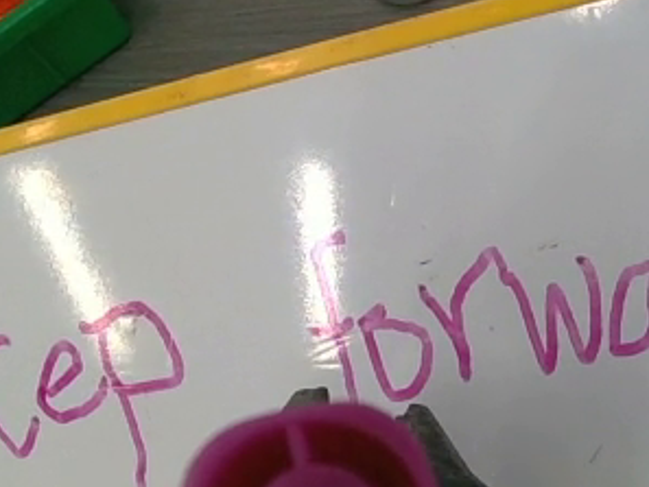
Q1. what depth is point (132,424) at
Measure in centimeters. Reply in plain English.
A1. Somewhere near 23.0 centimeters.

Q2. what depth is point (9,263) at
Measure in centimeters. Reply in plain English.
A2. Somewhere near 22.5 centimeters.

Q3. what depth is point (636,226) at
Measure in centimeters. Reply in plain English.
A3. Somewhere near 18.7 centimeters.

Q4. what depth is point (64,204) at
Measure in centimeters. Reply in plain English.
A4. Somewhere near 21.9 centimeters.

